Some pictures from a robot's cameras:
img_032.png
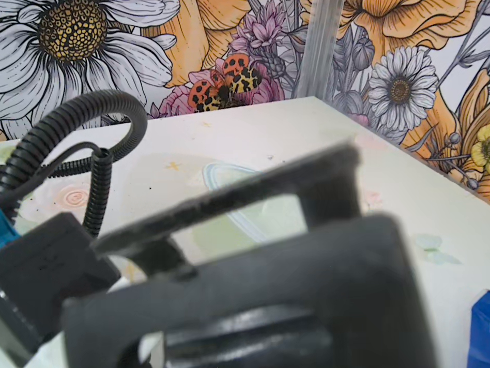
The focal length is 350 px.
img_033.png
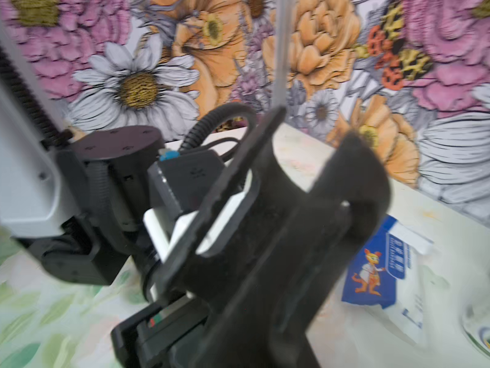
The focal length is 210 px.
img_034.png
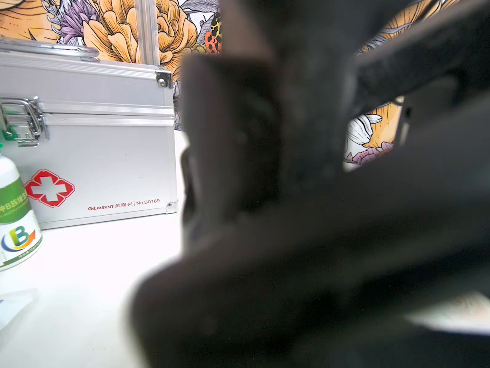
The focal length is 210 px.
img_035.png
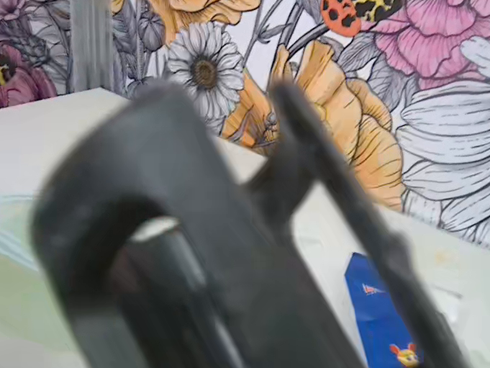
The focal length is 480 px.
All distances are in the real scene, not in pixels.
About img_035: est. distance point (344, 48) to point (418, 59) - 8.4 cm.
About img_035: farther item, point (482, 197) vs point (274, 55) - Point (274, 55).
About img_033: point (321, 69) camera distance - 57.0 cm.
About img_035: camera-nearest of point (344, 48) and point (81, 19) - Point (344, 48).
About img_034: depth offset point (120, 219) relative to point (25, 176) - 5.2 cm.
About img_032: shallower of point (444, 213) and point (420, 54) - Point (444, 213).
